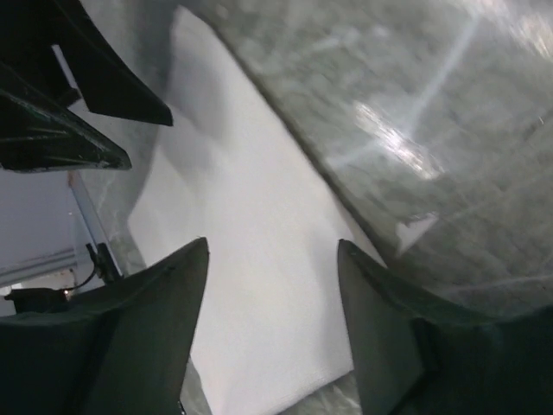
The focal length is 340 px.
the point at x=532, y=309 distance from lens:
12 centimetres
